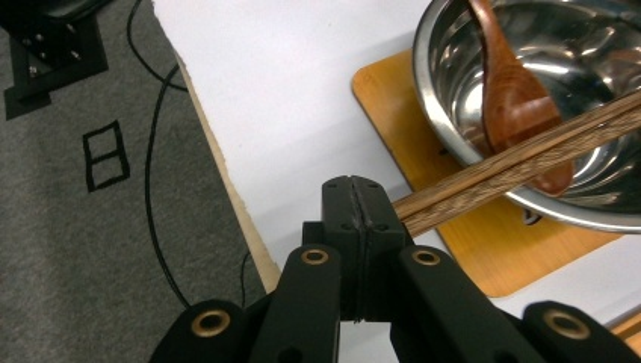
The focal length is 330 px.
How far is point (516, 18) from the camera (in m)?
0.170
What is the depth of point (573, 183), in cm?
15.8
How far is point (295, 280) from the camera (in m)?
0.064
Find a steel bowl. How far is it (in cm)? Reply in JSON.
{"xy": [573, 37], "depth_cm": 16.9}
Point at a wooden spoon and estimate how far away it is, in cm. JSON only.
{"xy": [519, 109], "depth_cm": 15.0}
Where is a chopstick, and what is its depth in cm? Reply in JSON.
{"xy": [493, 177], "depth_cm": 11.0}
